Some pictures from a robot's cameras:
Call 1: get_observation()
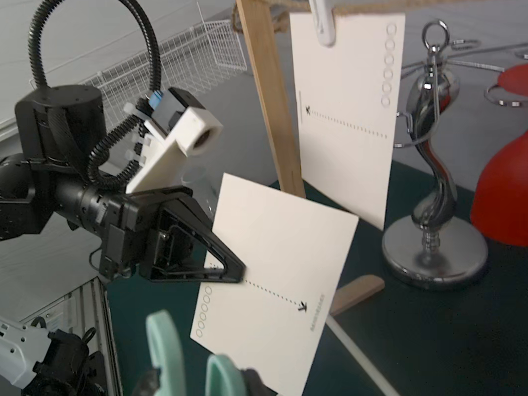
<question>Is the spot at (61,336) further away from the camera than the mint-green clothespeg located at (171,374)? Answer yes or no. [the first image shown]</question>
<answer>Yes</answer>
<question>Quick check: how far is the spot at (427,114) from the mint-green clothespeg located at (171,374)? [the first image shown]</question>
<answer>46.7 cm</answer>
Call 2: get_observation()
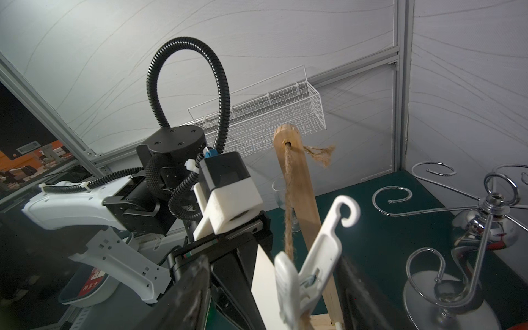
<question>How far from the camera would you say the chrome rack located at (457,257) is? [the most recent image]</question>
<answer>26.2 cm</answer>
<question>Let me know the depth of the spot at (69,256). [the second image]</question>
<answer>33.6 cm</answer>
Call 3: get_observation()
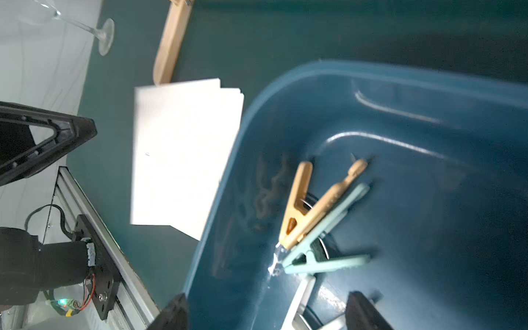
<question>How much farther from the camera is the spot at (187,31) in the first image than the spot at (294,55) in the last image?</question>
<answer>45.3 cm</answer>
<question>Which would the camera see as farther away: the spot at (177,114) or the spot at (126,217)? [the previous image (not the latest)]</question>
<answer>The spot at (177,114)</answer>
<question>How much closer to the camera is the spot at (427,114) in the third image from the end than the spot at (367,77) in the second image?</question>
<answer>7.4 cm</answer>
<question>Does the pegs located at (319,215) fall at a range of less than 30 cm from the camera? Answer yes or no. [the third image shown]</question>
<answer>Yes</answer>
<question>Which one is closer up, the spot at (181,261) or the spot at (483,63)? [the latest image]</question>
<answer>The spot at (483,63)</answer>
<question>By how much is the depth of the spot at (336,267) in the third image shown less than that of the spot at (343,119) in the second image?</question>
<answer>43.6 cm</answer>
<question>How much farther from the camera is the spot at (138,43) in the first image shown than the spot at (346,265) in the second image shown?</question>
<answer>54.4 cm</answer>
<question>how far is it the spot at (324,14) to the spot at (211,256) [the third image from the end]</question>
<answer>18.4 cm</answer>
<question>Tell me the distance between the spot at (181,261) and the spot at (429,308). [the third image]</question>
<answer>22.9 cm</answer>
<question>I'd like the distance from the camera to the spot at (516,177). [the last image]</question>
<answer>11.6 cm</answer>
